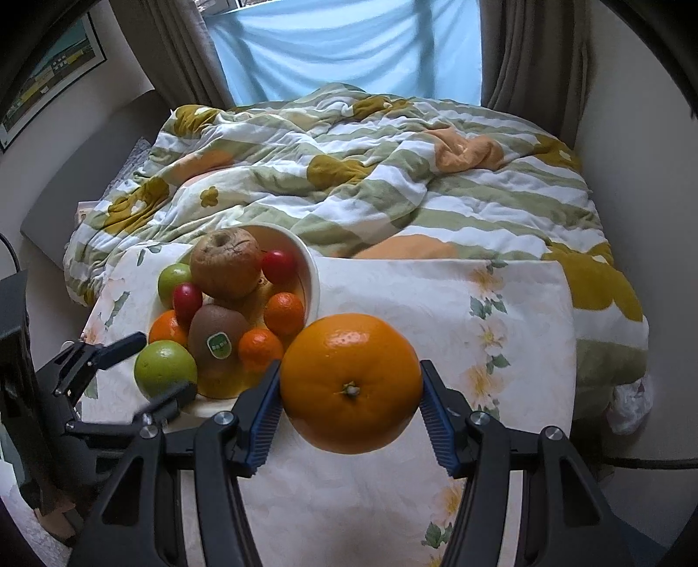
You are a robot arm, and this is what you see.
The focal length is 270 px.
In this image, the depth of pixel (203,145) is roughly seventy-two centimetres.
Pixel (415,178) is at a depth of fifty-four centimetres.
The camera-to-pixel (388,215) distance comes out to forty-nine centimetres.
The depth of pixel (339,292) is twenty-five centimetres.
